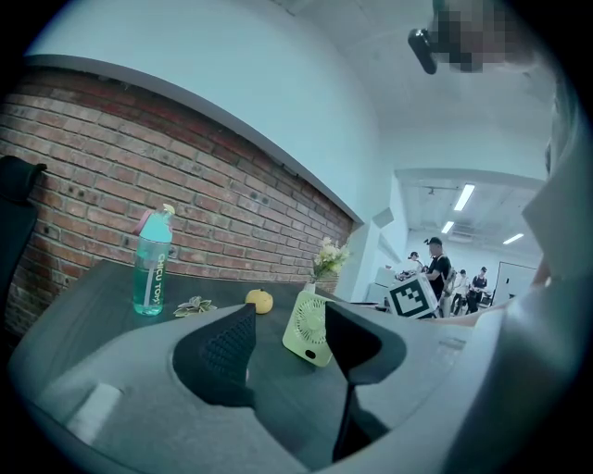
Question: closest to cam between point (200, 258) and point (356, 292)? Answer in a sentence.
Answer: From the camera's viewpoint, the closer of point (200, 258) and point (356, 292) is point (200, 258).

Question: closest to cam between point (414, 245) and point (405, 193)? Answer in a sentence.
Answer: From the camera's viewpoint, the closer of point (414, 245) and point (405, 193) is point (405, 193).

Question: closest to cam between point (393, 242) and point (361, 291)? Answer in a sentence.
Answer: From the camera's viewpoint, the closer of point (393, 242) and point (361, 291) is point (361, 291).

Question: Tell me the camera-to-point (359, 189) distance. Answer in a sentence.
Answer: Measured from the camera, point (359, 189) is 1.17m away.

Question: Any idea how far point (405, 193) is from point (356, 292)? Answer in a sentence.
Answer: In the real scene, point (405, 193) and point (356, 292) are separated by 3.23m, point to point.

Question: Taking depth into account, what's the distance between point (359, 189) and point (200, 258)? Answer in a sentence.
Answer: Point (200, 258) lies at a distance from point (359, 189) of about 1.28m.

